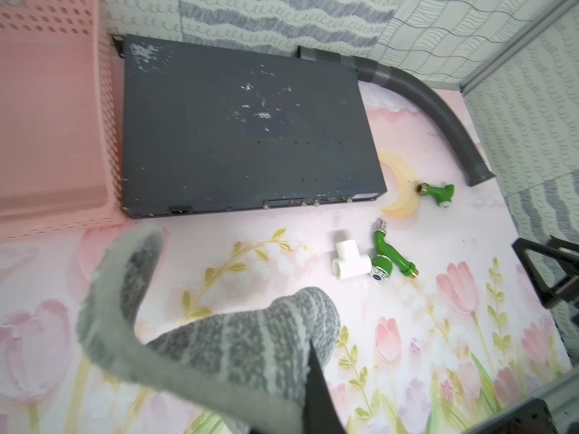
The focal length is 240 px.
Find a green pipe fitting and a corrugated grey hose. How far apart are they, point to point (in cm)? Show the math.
Green pipe fitting: pixel (442, 193), depth ≈ 55.2 cm
Corrugated grey hose: pixel (389, 77), depth ≈ 59.1 cm
Gap in the image plane ≈ 28.7 cm
Depth gap = 59.1 − 55.2 = 3.9 cm
Straight-line distance = √(gap in the image plane² + depth gap²) = √(28.7² + 3.9²) = 29.0 cm
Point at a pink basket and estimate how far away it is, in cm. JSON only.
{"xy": [37, 157], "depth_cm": 35.2}
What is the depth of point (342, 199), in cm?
46.1
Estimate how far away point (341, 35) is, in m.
0.53
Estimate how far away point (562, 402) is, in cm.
50.4
